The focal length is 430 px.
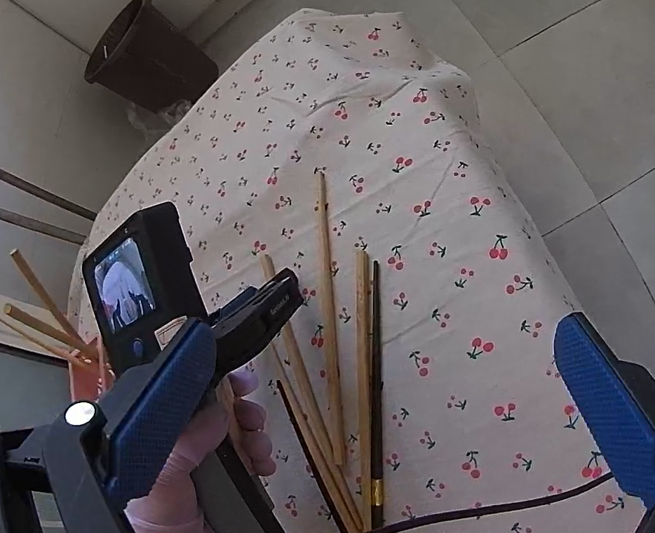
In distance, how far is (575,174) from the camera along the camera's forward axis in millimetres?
479

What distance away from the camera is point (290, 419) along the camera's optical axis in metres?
0.324

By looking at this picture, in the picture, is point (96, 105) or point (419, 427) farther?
point (96, 105)

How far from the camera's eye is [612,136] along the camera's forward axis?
455 mm

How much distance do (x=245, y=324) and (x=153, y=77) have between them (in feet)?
2.939

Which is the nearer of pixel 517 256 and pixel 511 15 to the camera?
pixel 517 256

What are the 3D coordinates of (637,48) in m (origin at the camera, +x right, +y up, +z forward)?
(0.444, 0.304, 0.444)

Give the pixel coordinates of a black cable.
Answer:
(463,515)

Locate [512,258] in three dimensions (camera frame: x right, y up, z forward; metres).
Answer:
(0.117, 0.003, 0.258)

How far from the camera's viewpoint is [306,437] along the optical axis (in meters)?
0.310

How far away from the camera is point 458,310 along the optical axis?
271 millimetres

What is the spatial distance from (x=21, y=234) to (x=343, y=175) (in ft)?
2.361

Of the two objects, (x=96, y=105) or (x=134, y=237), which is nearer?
(x=134, y=237)

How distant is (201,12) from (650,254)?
120.4 centimetres

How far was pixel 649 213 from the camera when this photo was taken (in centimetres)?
41.2

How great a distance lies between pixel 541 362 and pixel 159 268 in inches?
8.68

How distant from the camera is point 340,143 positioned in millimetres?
367

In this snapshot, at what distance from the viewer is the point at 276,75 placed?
440mm

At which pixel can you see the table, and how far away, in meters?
[463,300], 0.271 meters
